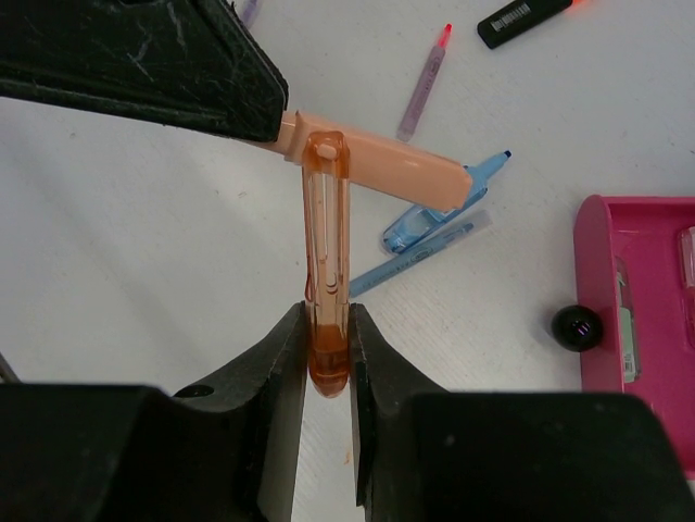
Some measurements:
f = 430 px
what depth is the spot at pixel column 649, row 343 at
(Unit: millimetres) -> 291 millimetres
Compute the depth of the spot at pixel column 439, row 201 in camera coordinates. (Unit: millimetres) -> 110 millimetres
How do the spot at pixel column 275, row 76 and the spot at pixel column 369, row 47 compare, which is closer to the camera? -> The spot at pixel column 275, row 76
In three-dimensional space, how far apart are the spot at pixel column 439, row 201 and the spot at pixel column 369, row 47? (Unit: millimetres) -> 279 millimetres
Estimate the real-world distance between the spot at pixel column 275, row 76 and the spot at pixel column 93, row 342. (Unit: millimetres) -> 281 millimetres
